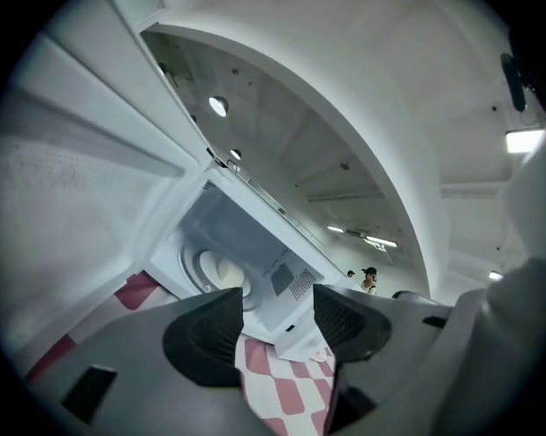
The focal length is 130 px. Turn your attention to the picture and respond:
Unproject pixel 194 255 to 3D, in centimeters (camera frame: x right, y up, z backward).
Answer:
(-19.1, -9.1, -29.3)

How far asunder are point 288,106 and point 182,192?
3878 millimetres

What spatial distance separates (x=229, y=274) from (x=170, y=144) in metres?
0.281

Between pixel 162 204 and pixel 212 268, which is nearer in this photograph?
pixel 162 204

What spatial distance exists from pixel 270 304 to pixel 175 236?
28.8cm

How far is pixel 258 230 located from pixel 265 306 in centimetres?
23.6

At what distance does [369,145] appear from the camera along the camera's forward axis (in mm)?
1017

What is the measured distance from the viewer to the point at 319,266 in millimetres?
224

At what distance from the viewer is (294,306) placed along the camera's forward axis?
9.81 inches

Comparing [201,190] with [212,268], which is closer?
[201,190]

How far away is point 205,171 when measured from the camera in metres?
0.170

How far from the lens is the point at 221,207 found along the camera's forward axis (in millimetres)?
420

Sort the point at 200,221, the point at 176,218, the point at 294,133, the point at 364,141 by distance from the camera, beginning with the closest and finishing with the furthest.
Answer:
the point at 176,218
the point at 200,221
the point at 364,141
the point at 294,133

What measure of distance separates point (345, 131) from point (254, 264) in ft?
4.629

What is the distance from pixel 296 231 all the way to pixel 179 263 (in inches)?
9.38

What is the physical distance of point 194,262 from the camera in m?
0.271

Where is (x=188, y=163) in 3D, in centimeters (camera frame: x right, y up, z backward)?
(-8.8, 5.7, -12.2)

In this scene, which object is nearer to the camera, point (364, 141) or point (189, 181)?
point (189, 181)

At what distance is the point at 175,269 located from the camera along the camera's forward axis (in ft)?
0.693

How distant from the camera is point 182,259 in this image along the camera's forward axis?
0.807 feet

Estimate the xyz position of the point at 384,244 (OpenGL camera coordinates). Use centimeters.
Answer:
(349.3, -83.7, -340.1)

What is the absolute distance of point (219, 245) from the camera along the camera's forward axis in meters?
0.431

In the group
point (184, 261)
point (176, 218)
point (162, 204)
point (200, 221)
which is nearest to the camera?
point (162, 204)
